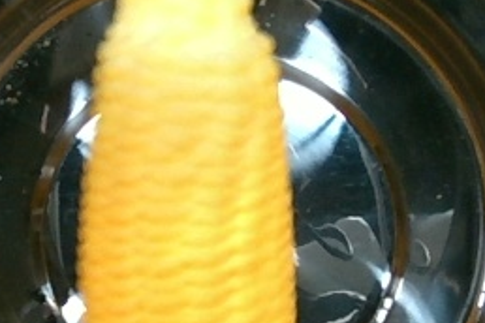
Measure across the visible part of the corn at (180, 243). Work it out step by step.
Real span ≈ 4.7 cm
Endpoints: (79, 243), (294, 243)
Span in pixels = 294 - 79 = 215 px
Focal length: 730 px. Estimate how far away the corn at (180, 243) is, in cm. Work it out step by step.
Depth = focal length × real span / span in pixels = 730 × 4.7 / 215 = 16.0 cm
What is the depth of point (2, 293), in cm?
24.6
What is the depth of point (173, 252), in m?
0.15
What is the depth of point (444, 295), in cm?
29.6
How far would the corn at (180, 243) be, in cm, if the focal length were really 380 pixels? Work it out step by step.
Depth = focal length × real span / span in pixels = 380 × 4.7 / 215 = 8.3 cm
